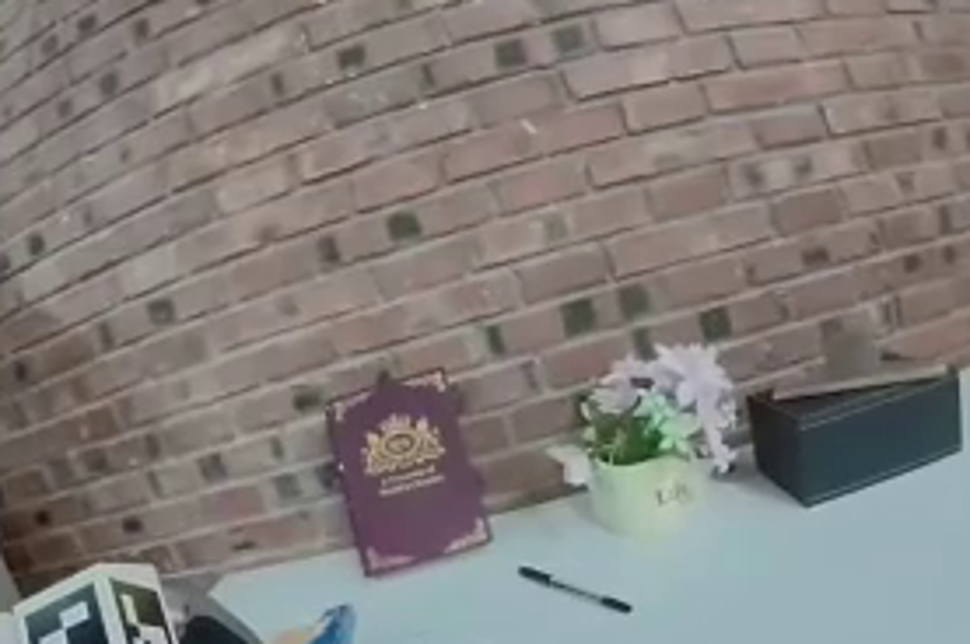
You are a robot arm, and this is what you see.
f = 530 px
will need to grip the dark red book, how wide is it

Around 0.159 m across.

